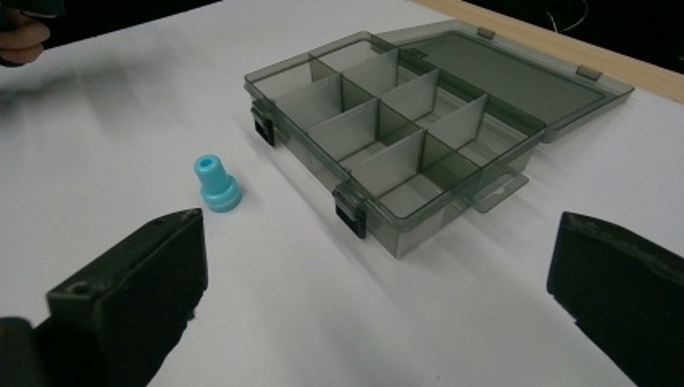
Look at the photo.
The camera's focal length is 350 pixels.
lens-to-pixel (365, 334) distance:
187 millimetres
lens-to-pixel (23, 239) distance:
249 millimetres
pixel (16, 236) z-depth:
251 millimetres
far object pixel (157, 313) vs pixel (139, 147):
pixel (139, 147)
